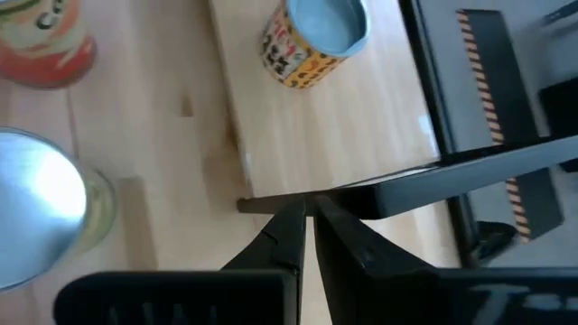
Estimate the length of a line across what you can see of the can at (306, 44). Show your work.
Actual size ≈ 8.0 cm
Opposite edges: (260, 44), (365, 44)
Apparent size = 365 − 260 = 105 px
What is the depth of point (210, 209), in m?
0.25
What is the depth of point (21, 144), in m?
0.13
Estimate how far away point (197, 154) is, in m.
0.25
